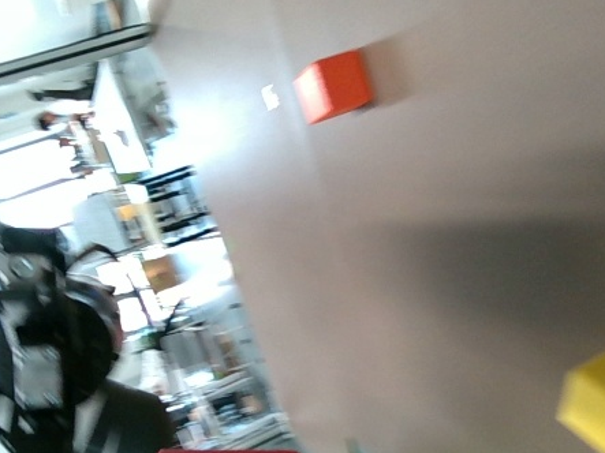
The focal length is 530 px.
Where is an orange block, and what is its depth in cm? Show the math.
Position in the image: (333, 88)
Opposite edges: (300, 97), (366, 75)
Size in the image = √((366 - 300)² + (97 - 75)²) = 70 px
Real size ≈ 6.5 cm
Distance from the camera = focal length × real size / size in the image = 530 × 6.5 / 70 = 49.2 cm
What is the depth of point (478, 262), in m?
0.446
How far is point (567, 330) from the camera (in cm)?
38.2
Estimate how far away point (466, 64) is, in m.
0.372
